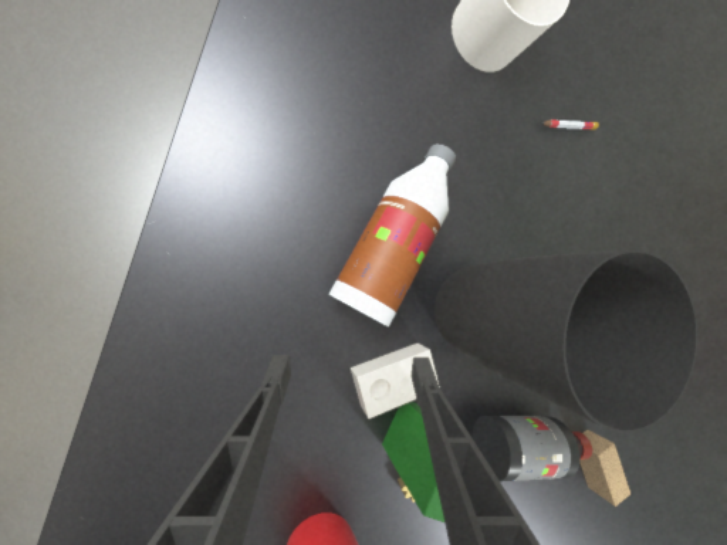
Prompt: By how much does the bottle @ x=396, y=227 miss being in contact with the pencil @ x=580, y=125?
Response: 0.165 meters.

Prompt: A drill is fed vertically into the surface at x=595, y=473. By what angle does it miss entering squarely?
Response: 90 deg.

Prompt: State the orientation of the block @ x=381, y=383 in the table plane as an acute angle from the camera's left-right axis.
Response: 16 deg.

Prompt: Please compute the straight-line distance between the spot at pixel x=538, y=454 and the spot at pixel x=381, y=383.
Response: 0.183 meters.

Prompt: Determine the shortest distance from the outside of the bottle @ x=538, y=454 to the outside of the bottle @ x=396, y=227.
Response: 0.169 meters.

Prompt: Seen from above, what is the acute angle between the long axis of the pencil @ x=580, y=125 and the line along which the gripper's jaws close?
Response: 6 deg.

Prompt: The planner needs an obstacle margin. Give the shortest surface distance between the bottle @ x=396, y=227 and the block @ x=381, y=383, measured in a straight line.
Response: 0.041 meters.

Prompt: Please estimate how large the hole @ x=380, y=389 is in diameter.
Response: 0.022 meters.

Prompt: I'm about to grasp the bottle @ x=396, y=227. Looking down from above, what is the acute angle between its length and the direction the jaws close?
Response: 62 deg.

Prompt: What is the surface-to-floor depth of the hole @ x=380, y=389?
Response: 0.009 meters.

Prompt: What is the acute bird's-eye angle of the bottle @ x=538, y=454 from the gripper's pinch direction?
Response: 6 deg.

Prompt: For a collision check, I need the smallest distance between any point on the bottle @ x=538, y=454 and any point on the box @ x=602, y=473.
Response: 0.026 meters.

